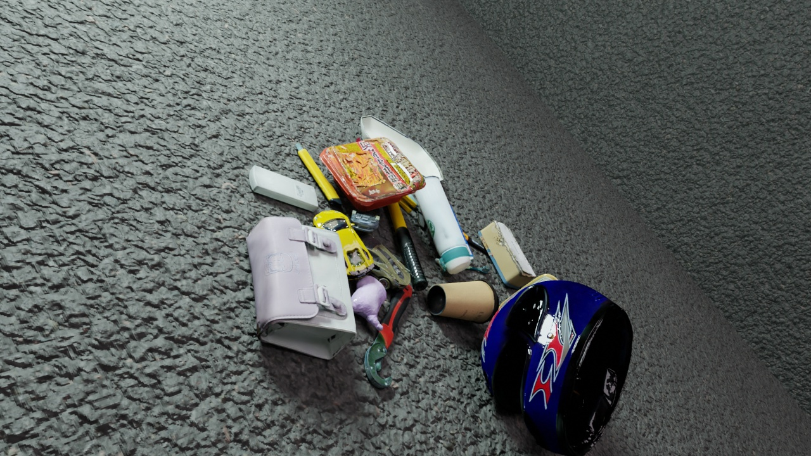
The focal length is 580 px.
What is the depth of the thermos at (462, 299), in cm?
117.3
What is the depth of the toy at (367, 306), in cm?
101.5
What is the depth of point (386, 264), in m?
1.083
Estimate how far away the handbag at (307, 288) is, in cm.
88.8
